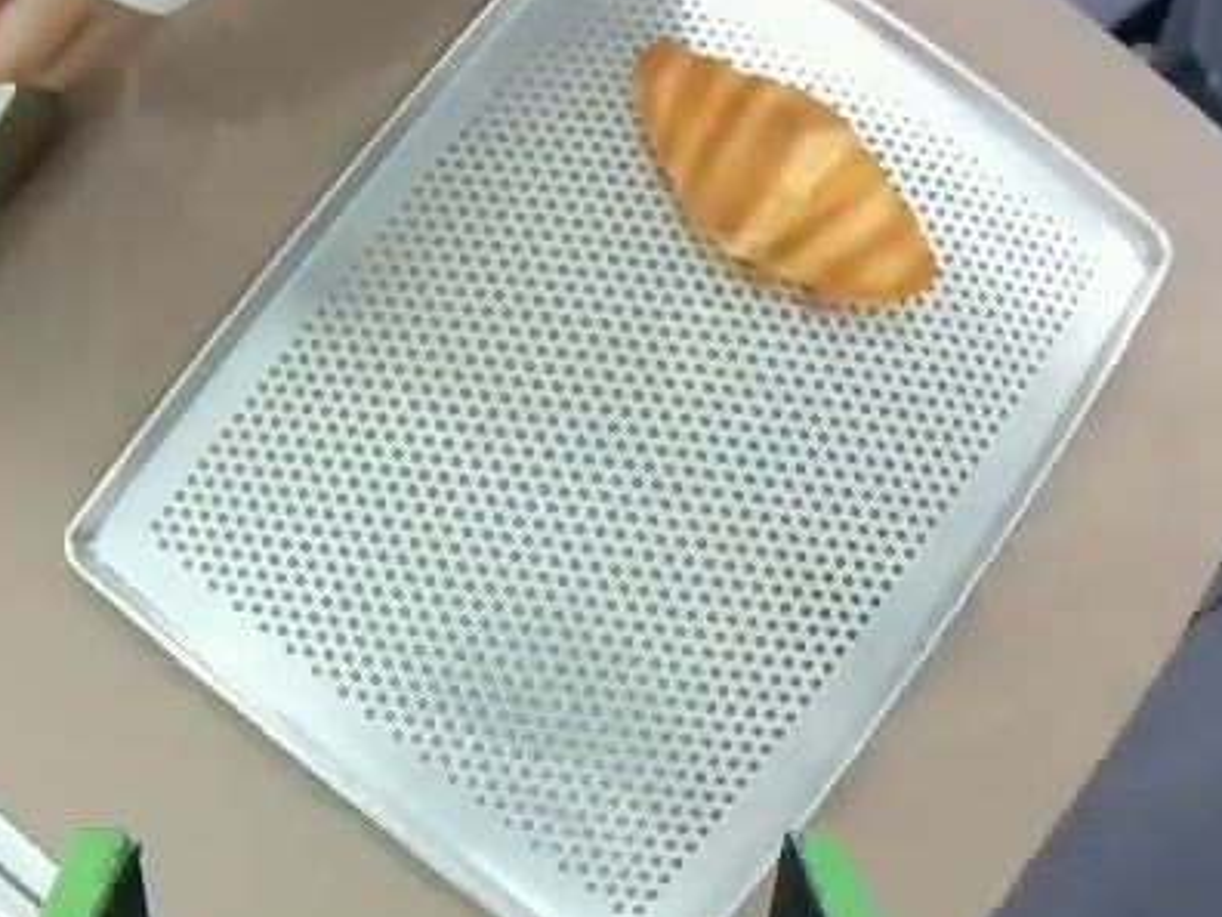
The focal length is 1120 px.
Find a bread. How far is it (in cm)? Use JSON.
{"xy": [773, 174], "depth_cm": 39.7}
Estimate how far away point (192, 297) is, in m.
0.464
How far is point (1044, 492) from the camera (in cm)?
42.4
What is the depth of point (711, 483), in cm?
43.6
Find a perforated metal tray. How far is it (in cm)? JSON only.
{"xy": [572, 541], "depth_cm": 44.0}
